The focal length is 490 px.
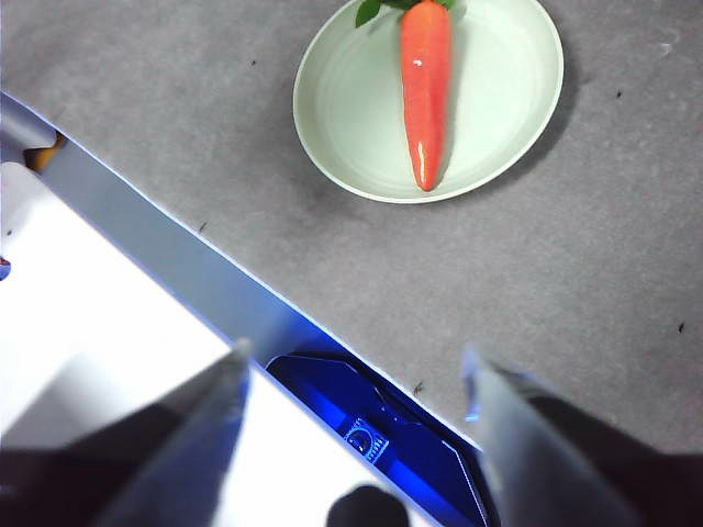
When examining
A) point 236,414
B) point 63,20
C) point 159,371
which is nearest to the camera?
point 236,414

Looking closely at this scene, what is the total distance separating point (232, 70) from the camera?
445 mm

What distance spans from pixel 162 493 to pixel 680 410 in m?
0.297

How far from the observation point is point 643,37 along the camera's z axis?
1.160 ft

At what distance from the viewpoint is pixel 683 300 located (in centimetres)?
29.8

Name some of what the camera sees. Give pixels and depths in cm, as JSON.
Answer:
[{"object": "plate", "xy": [494, 99], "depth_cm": 36.8}]

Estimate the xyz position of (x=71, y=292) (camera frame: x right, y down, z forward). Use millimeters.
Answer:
(-245, 26, 423)

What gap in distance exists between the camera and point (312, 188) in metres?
0.390

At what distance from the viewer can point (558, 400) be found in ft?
0.333

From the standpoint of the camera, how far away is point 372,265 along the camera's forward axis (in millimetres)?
359

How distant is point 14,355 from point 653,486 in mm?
489

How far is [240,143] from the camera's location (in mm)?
420

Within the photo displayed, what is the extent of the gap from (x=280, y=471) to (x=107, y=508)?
0.926 feet

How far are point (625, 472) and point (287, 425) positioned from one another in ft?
0.969

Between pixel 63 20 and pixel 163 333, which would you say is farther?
pixel 63 20

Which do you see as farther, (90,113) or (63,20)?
(63,20)

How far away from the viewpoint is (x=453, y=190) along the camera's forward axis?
341mm

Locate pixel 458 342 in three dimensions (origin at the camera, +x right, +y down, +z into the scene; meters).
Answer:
(0.065, 0.053, 0.327)
